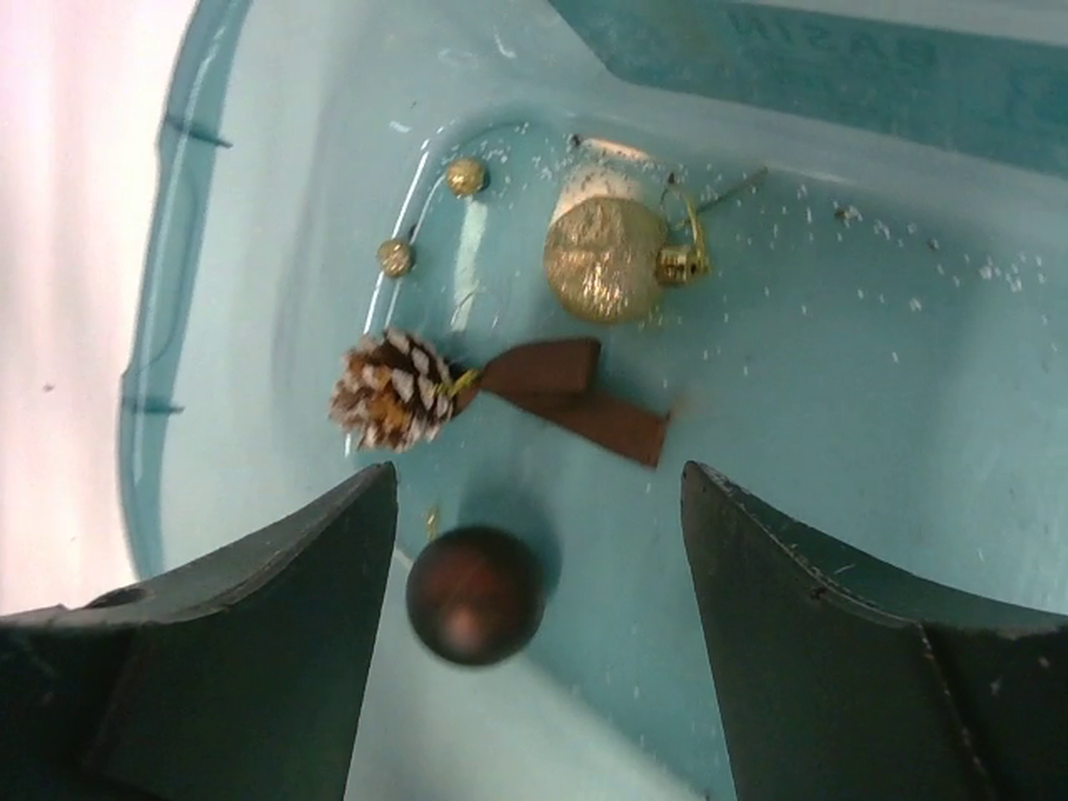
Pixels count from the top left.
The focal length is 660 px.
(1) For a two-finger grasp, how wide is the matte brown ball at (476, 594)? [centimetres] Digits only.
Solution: 4.5
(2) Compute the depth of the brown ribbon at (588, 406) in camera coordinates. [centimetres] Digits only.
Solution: 21.4
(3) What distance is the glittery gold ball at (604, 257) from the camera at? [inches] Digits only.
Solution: 7.2
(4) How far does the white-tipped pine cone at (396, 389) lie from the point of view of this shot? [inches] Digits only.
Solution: 8.8
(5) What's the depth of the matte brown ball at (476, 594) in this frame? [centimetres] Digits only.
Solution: 20.4
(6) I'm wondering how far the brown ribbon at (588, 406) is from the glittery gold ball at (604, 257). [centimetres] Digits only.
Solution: 5.2
